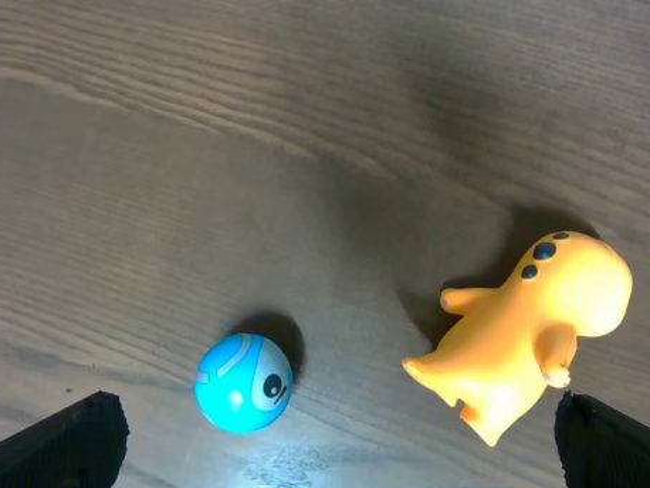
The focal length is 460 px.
Which direction in the camera image, right or left, would you advise sending the gripper so it ends up farther from the blue ball?
right
Suppose the camera faces due south. Is the blue ball on the east or west side of the yellow dinosaur toy?
east
